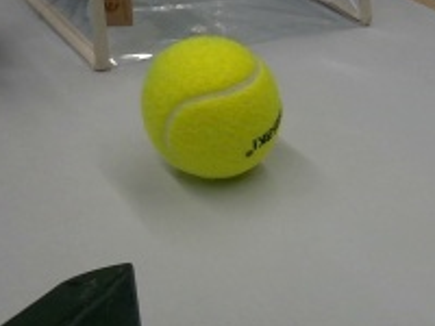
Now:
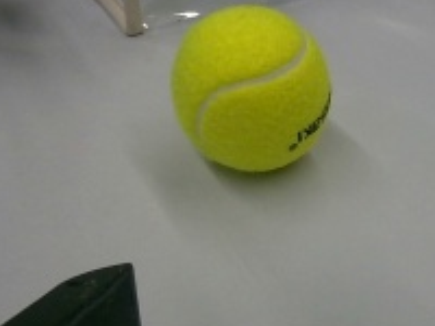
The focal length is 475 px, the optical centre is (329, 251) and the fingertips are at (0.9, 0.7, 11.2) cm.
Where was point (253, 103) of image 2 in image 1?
[214, 113]
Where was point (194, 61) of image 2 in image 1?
[163, 79]
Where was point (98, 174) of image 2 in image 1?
[73, 185]
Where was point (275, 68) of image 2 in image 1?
[233, 84]
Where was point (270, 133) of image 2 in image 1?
[230, 140]
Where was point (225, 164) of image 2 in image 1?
[189, 172]
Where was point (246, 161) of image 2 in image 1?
[209, 167]
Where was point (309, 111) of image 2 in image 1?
[263, 123]
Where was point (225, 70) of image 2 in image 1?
[190, 86]
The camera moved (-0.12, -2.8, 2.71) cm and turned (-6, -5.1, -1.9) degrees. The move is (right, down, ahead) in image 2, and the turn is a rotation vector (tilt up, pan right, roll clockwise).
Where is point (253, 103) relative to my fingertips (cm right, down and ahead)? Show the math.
Match in image 1: (214, 113)
Lens distortion: small
Corrected for the turn = (214, 113) rotated by (6, 5.1, 1.9) degrees = (260, 57)
Shift in y = 57 − 103 = -46 px
Pixels from centre = 57 − 251 = -194 px
Depth = (focal length × move down − pixels from centre × move ahead) ÷ shift = (475 × (-2.8) − (-194) × 2.71) ÷ (-46) = (-1330 − (-525.74)) ÷ (-46) = -804.26 ÷ (-46) = 17.5 cm
Right of the camera = (x − centre x) × depth ÷ focal length = (253 − 329) × 17.5 ÷ 475 = -2.8 cm
Down from the camera = (y − centre y) × depth ÷ focal length = (103 − 251) × 17.5 ÷ 475 = -5.5 cm
Offset = (right, down, depth) − fingertips = (-2.8, -5.5, 17.5) − (0.9, 0.7, 11.2) = (-3.7, -6.2, 6.3) cm
Between the fingers? no
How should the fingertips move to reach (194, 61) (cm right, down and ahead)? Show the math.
Match in image 1: (163, 79)
Lens distortion: small
Corrected for the turn = (163, 79) rotated by (6, 5.1, 1.9) degrees = (210, 21)
Shift in y = 21 − 61 = -40 px
Pixels from centre = 21 − 251 = -230 px
Depth = (focal length × move down − pixels from centre × move ahead) ÷ shift = (475 × (-2.8) − (-230) × 2.71) ÷ (-40) = (-1330 − (-623.3)) ÷ (-40) = -706.7 ÷ (-40) = 17.7 cm
Right of the camera = (x − centre x) × depth ÷ focal length = (194 − 329) × 17.7 ÷ 475 = -5.0 cm
Down from the camera = (y − centre y) × depth ÷ focal length = (61 − 251) × 17.7 ÷ 475 = -7.1 cm
Offset = (right, down, depth) − fingertips = (-5.0, -7.1, 17.7) − (0.9, 0.7, 11.2) = (-5.9, -7.8, 6.5) cm
Between the fingers? no
